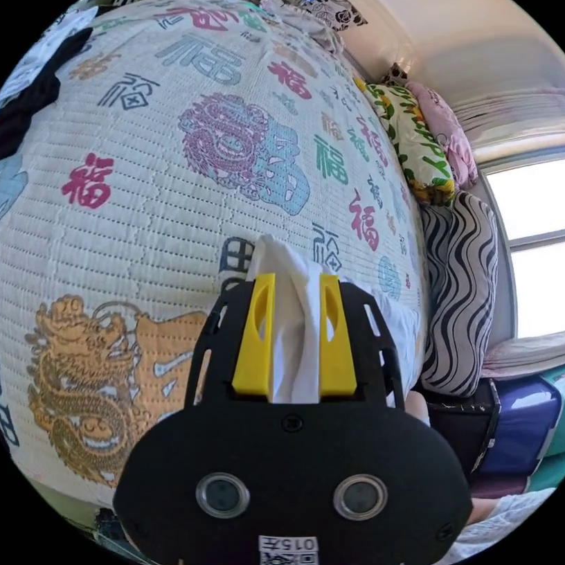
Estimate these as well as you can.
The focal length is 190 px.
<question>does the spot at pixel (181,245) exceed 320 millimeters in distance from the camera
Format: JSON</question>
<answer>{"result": false}</answer>
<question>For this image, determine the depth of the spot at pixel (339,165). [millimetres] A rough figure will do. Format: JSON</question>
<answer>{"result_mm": 323}</answer>
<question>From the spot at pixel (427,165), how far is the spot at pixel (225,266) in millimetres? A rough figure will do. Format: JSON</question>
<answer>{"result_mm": 1106}</answer>
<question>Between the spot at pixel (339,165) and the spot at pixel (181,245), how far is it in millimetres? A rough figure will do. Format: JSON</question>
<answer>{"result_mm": 324}</answer>
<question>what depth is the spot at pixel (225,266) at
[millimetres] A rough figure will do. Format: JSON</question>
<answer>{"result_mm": 174}</answer>
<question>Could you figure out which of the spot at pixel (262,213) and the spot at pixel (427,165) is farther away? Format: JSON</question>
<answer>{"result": "spot at pixel (427,165)"}</answer>
